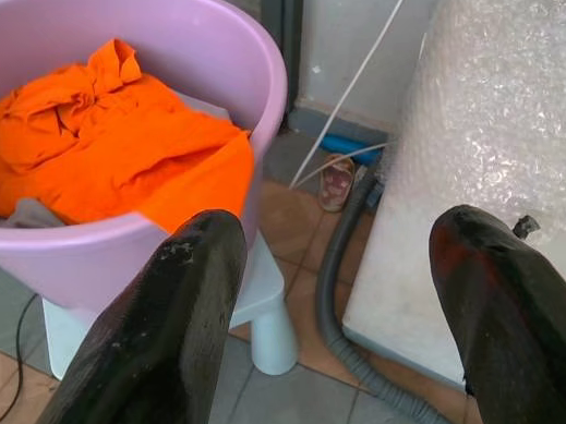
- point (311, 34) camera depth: 0.98 m
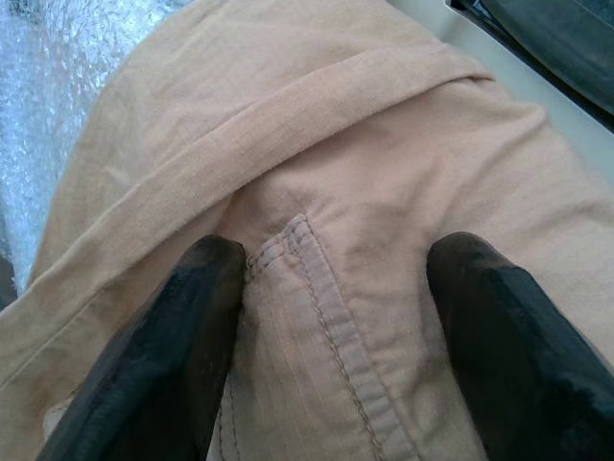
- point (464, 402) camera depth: 0.08 m
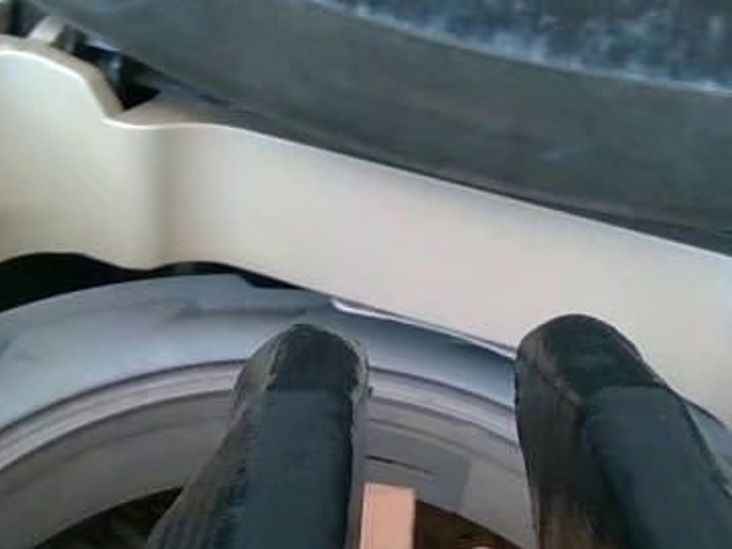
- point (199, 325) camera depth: 0.38 m
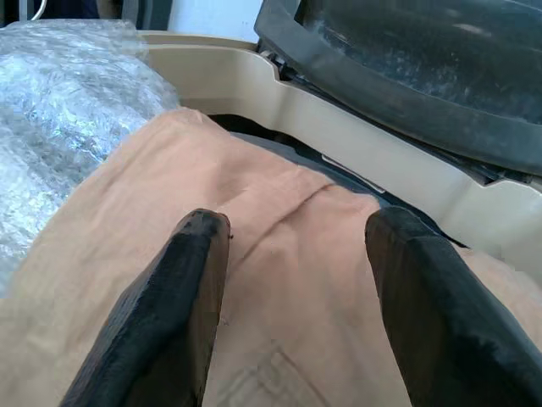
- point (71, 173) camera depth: 0.13 m
